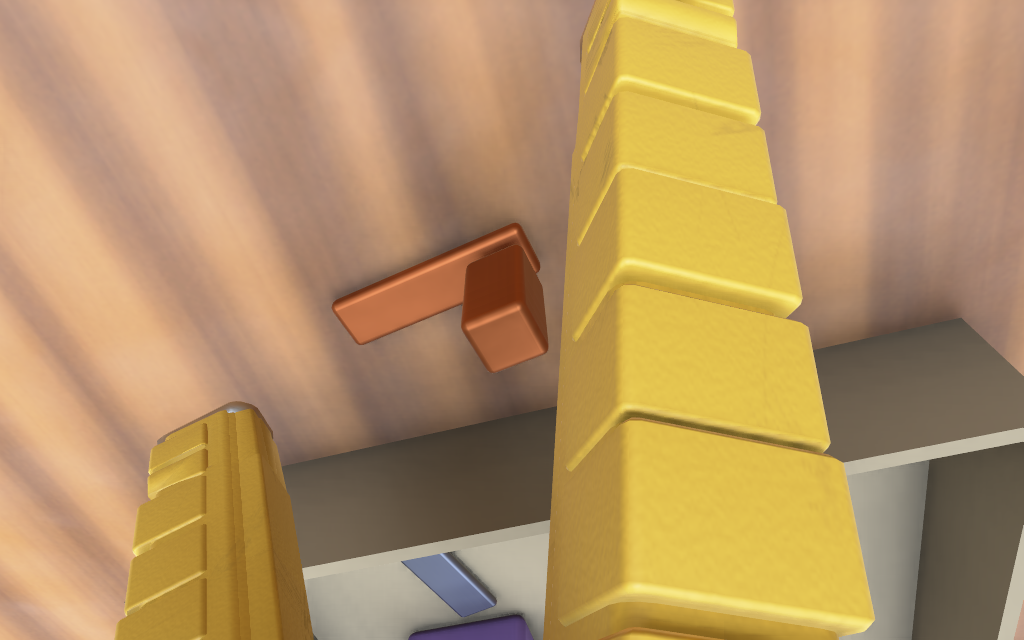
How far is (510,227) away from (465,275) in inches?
0.78

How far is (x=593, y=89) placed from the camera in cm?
8.0

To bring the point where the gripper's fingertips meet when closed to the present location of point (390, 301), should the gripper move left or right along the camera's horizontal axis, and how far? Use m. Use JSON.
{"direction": "left", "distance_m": 0.037}

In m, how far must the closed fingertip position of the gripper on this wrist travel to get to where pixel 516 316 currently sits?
0.009

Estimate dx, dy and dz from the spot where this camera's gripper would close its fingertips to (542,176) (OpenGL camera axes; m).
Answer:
(0.006, 0.045, -0.031)

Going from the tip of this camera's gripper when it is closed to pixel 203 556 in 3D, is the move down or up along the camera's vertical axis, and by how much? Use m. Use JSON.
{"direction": "down", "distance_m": 0.030}

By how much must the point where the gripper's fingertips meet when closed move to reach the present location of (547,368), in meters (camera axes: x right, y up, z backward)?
(0.009, -0.007, -0.065)

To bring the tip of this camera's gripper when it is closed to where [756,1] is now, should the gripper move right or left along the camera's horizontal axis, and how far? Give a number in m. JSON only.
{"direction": "right", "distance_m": 0.053}

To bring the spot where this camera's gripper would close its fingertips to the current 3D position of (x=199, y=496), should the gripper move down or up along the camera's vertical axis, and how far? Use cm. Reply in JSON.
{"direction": "down", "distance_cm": 2.4}

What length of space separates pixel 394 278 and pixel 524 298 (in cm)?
5.2

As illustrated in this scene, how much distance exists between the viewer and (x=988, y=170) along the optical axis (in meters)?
0.17

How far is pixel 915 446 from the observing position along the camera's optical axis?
166 mm

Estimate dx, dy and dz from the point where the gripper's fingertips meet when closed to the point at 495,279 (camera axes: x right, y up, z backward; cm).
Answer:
(-0.6, 1.8, -1.5)

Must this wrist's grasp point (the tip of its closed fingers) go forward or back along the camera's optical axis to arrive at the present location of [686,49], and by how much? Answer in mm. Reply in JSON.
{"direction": "back", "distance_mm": 66}

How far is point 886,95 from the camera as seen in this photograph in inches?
6.37

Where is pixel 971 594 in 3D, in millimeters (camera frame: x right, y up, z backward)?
(156, -93, -223)

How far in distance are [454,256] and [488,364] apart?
40 mm

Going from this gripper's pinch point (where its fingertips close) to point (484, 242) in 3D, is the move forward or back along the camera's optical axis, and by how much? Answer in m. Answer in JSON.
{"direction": "forward", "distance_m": 0.036}

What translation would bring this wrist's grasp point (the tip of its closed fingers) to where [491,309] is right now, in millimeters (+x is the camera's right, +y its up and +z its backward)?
(-7, 10, -5)

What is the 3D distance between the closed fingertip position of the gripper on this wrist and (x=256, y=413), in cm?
6.0
